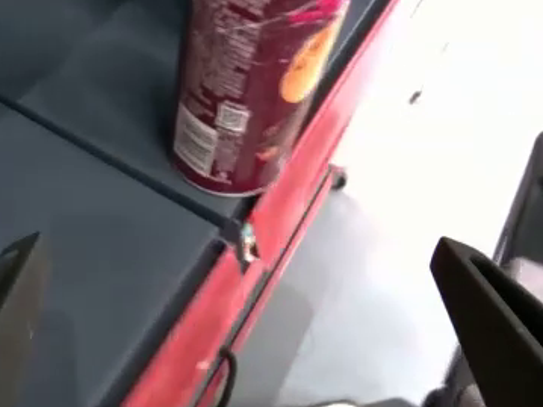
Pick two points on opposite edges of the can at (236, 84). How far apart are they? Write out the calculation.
True span ≈ 6.0 cm
Endpoints: (180, 74), (311, 99)
Apparent span = √((311 - 180)² + (99 - 74)²) = 133 px
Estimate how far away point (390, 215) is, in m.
1.48
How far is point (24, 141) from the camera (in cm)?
26.8
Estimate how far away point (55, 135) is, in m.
0.27
